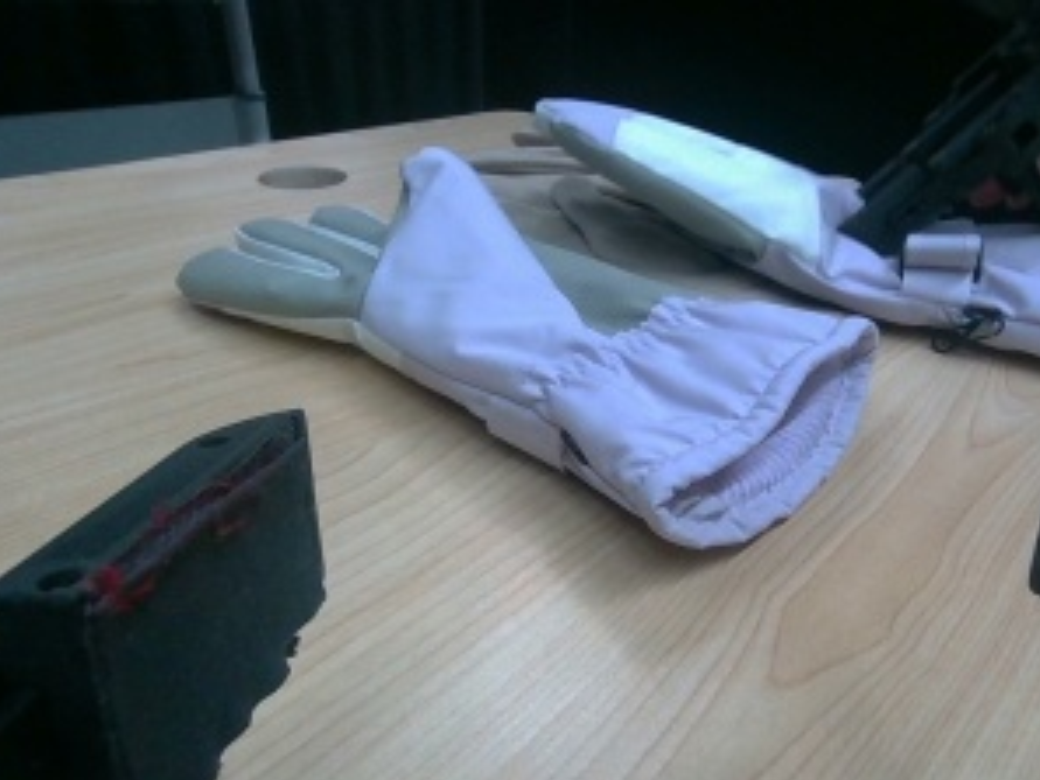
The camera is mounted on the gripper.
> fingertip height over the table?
I'd estimate 0.064 m.
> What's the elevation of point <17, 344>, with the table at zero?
It's 0.000 m up.
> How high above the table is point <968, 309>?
It's 0.017 m up.
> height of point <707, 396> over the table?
Its height is 0.031 m.
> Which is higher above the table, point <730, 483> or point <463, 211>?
It's point <463, 211>.
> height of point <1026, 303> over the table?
It's 0.024 m up.
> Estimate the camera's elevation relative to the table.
It's 0.131 m up.
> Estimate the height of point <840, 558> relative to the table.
Its height is 0.000 m.
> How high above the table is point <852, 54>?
It's 0.073 m up.
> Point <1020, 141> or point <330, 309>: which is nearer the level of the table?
It's point <330, 309>.
